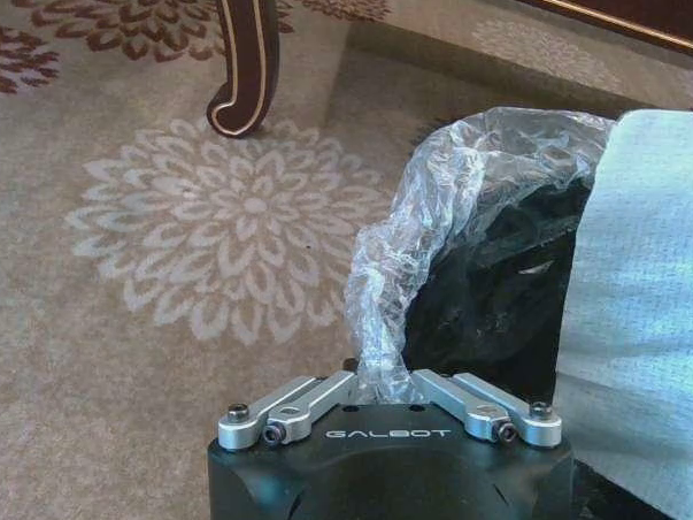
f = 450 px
**Question:** Is it the case that the spot at <97, 173> lies farther from the camera than the spot at <405, 16>?
**Answer:** Nope

**Question:** Is it the case that the spot at <182, 358> lies farther from the camera than the spot at <387, 116>?
**Answer:** Nope

**Question:** Is it the case that the spot at <14, 460> lies farther from the camera than the spot at <17, 222>?
**Answer:** Nope

**Question:** What's the 3D distance the spot at <97, 173> to the spot at <5, 408>?
**Answer:** 13.2 inches

